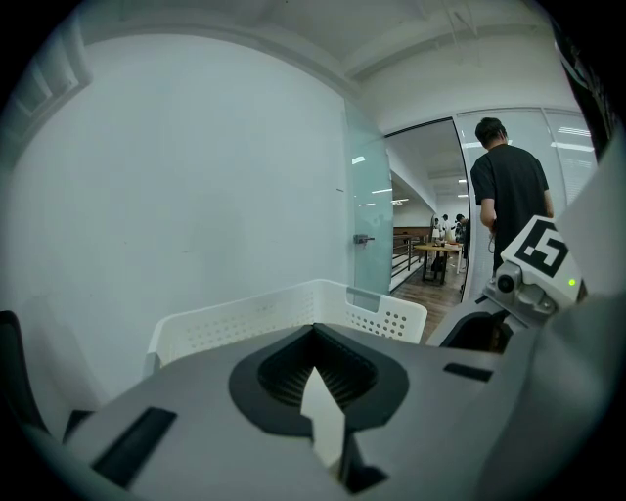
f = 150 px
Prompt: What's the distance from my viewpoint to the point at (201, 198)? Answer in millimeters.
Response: Close to 561 millimeters.

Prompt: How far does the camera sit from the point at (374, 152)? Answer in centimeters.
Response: Maybe 135.6 centimeters.

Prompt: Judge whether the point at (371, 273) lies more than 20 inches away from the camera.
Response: yes

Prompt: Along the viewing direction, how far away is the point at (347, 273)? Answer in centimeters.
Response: Looks like 128.9 centimeters.

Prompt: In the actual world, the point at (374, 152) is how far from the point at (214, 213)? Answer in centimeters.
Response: Just about 161.1 centimeters.

